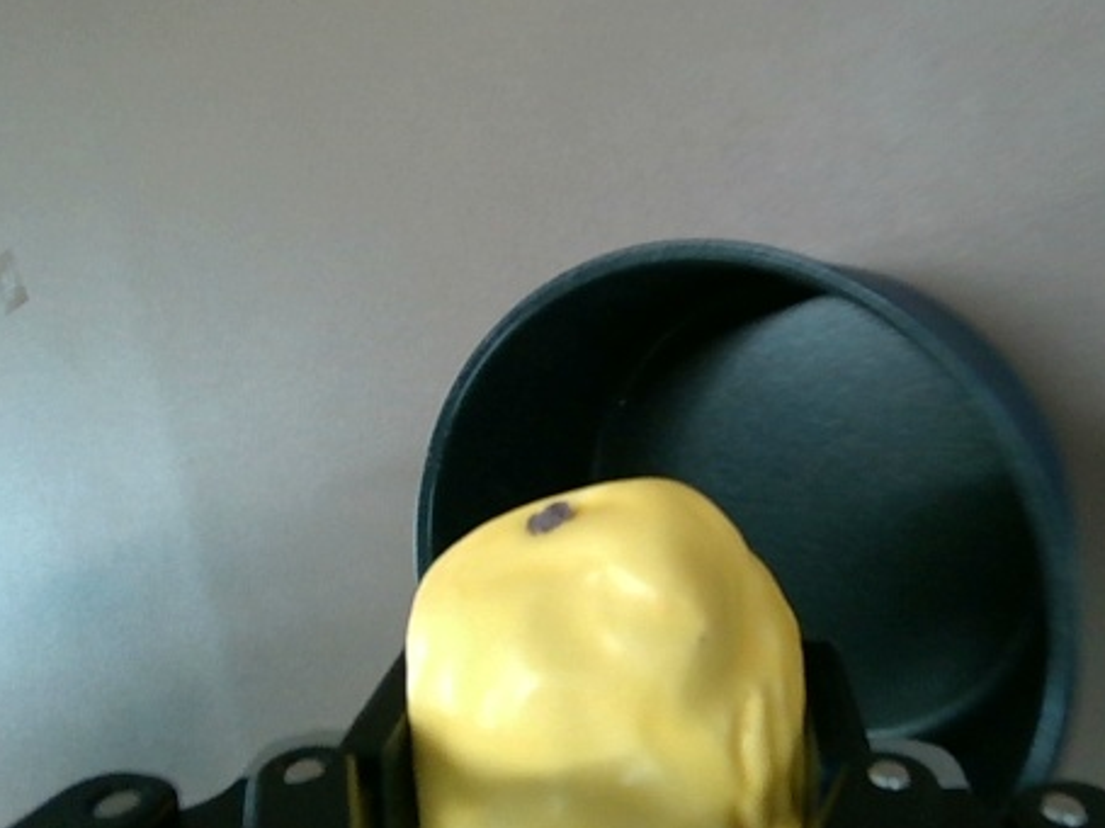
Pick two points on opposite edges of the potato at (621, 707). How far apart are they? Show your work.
Physical size ≈ 5.6 cm
Opposite edges: (409, 730), (808, 688)
Apparent size = √((808 - 409)² + (730 - 688)²) = 401 px
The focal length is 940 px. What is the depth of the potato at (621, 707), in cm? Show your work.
Distance from the camera = focal length · physical size / apparent size = 940 · 5.6 / 401 = 13.1 cm
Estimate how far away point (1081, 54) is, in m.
0.254
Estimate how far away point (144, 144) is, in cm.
42.6
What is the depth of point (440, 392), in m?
0.358
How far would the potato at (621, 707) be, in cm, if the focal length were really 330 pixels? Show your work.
Distance from the camera = focal length · physical size / apparent size = 330 · 5.6 / 401 = 4.6 cm
